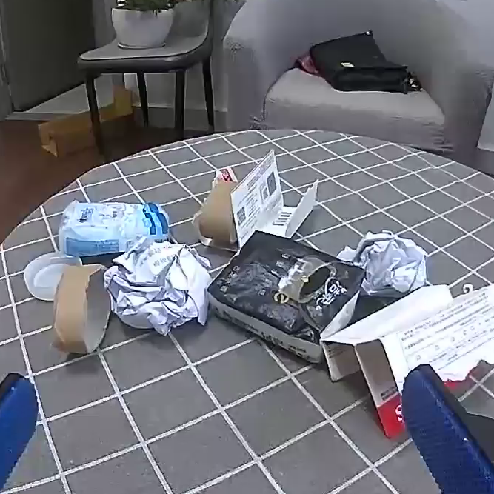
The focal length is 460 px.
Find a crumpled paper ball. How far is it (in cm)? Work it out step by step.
Location: (158, 286)
Endpoints: (106, 285), (208, 288)
Apparent size = sqrt((208 - 106)^2 + (288 - 285)^2) = 102 px
Actual size: about 5.6 cm
Distance = focal length * actual size / apparent size = 460 * 5.6 / 102 = 25.3 cm
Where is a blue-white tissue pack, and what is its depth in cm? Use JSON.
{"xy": [112, 227], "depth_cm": 29.2}
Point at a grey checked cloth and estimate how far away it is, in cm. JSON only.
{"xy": [256, 452], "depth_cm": 18.6}
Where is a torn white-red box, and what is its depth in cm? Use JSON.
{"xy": [410, 342], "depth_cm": 17.2}
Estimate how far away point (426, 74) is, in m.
1.19
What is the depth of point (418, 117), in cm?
105.1
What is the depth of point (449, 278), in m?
0.28
